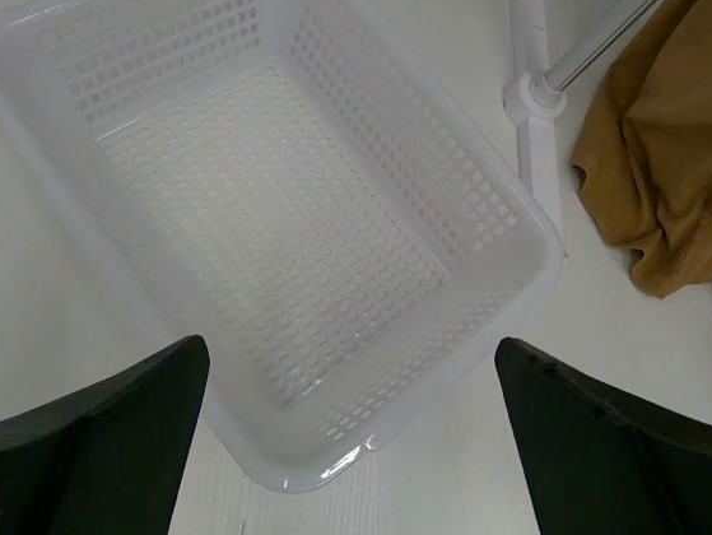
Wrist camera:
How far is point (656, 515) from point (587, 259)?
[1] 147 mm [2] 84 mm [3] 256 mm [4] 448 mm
4
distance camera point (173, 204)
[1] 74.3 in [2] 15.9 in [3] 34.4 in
2
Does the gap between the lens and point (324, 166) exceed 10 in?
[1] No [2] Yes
2
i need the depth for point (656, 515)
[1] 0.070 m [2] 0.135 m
1
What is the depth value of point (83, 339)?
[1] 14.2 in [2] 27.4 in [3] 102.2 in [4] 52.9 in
1
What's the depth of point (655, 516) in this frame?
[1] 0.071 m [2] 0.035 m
1
